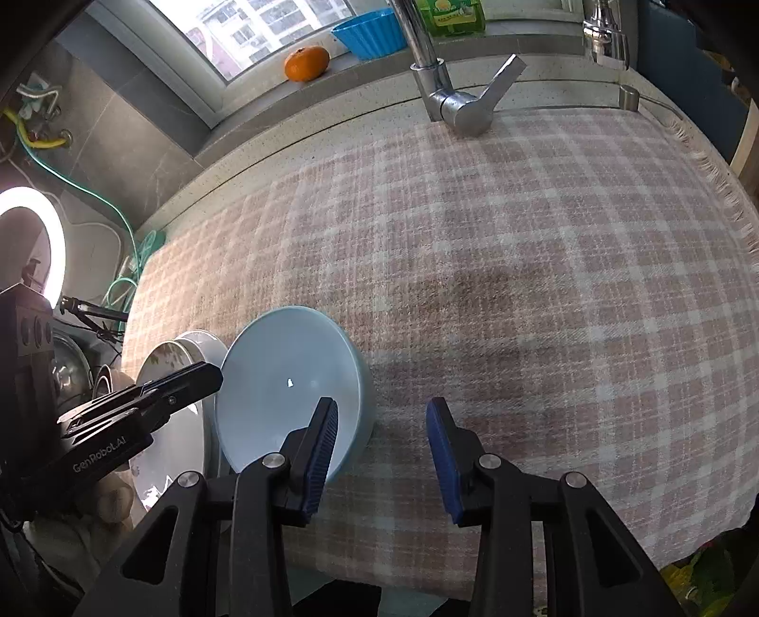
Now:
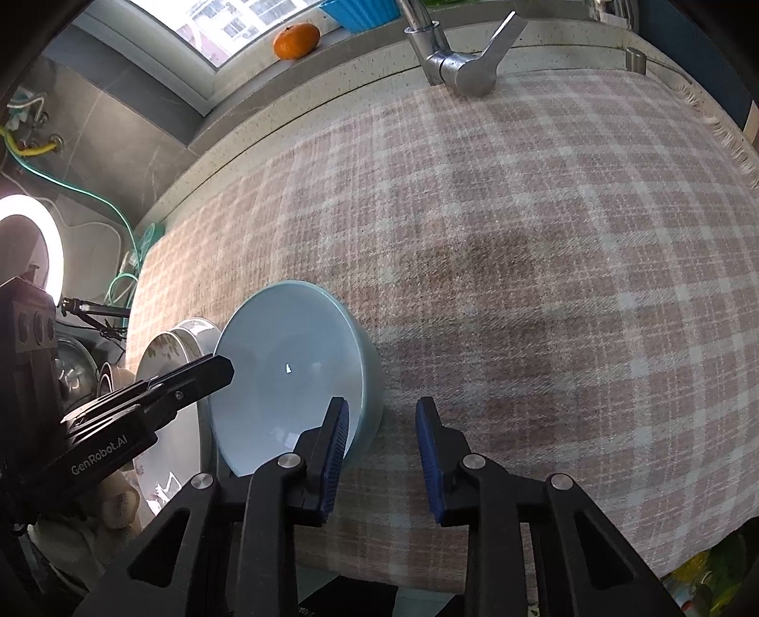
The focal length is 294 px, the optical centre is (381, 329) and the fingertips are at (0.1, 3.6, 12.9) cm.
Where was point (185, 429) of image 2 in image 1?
[185, 434]
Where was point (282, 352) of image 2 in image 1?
[286, 369]
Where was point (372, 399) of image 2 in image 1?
[365, 414]
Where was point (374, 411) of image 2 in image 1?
[366, 424]
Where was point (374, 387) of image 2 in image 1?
[368, 403]
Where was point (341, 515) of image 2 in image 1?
[331, 517]
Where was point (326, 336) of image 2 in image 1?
[325, 357]
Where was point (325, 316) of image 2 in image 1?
[325, 339]
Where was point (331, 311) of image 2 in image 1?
[331, 334]
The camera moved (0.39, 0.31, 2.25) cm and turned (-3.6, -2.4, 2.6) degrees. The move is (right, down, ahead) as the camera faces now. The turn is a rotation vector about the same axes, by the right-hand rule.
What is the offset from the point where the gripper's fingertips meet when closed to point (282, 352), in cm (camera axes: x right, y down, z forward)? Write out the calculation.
Same point in image 1: (286, 369)
Lens distortion: small
Corrected for the turn = (286, 369) rotated by (3.6, 2.4, -2.6) degrees = (301, 354)
Disparity in x = 301 − 282 = 19 px
Pixels from centre = 301 − 381 = -80 px
Depth = (focal length × move right − pixels from centre × move ahead) ÷ disparity = (294 × 0.39 − (-80) × 2.25) ÷ 19 = (114.66 − (-180)) ÷ 19 = 294.66 ÷ 19 = 15.5 cm
Right of the camera ≈ -5.4 cm
Down from the camera ≈ 1.2 cm
From the fingertips = (right, down, depth) − fingertips = (-5.4, 1.2, 15.5) − (0.1, 3.6, 12.9) = (-5.5, -2.4, 2.6) cm
Would the fingertips close on that exact spot? no
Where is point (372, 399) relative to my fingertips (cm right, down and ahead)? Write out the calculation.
Same point in image 1: (365, 414)
Lens distortion: small
Corrected for the turn = (365, 414) rotated by (3.6, 2.4, -2.6) degrees = (381, 395)
Disparity in x = 381 − 372 = 9 px, too small to triangulate
Depth by eye ≈ 11.3 cm
Right of the camera = (x − centre x) × depth ÷ focal length = (372 − 381) × 11.3 ÷ 294 = -0.3 cm
Down from the camera = (y − centre y) × depth ÷ focal length = (399 − 329) × 11.3 ÷ 294 = 2.7 cm
From the fingertips = (right, down, depth) − fingertips = (-0.3, 2.7, 11.3) − (0.1, 3.6, 12.9) = (-0.4, -0.9, -1.6) cm
Would the fingertips close on that exact spot? maybe
